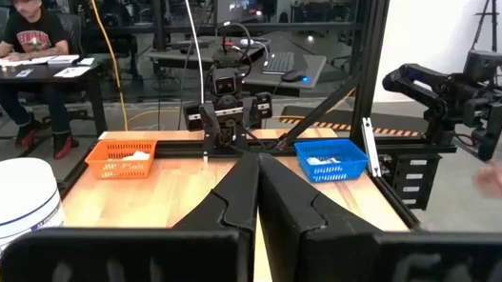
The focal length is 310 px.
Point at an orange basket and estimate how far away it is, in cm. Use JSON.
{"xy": [109, 167], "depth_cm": 74.7}
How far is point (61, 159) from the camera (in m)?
2.313
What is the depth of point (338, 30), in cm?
335.5
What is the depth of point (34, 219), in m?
0.375
